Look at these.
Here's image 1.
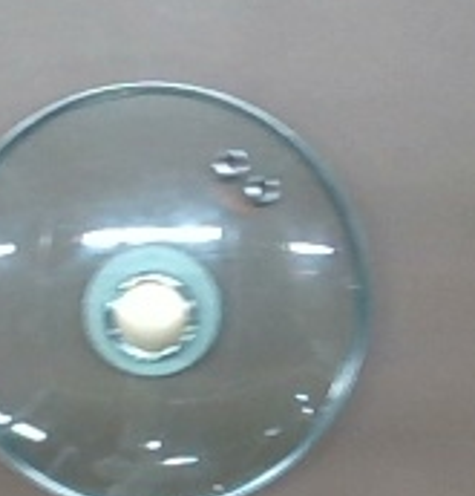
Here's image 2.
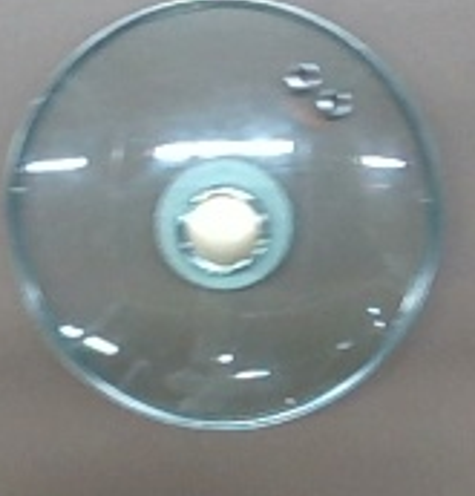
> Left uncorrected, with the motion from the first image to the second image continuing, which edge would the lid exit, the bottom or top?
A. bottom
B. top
B
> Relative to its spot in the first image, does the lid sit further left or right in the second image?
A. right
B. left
A
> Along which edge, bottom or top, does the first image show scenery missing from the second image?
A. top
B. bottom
A
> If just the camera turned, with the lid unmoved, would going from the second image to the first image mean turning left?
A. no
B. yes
A
